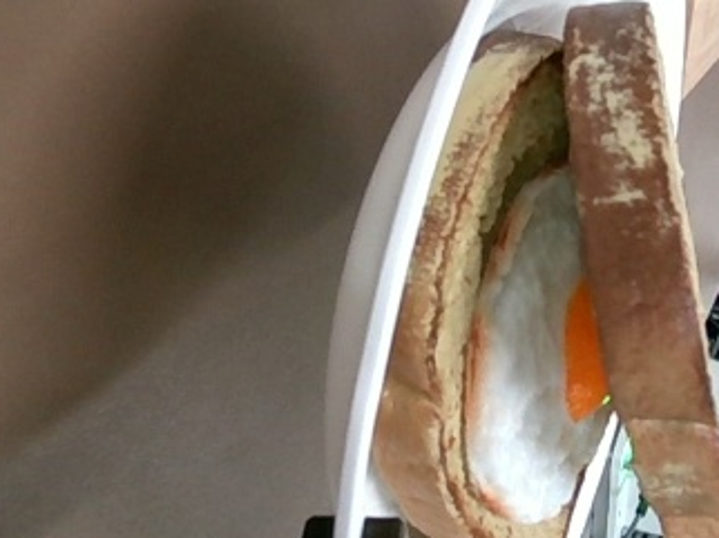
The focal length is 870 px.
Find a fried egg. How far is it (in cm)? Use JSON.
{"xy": [545, 367], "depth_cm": 18.6}
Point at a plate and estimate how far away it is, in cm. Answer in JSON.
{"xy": [434, 121], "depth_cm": 13.0}
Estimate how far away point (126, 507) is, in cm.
22.0
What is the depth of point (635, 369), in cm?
16.8
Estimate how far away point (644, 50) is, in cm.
17.4
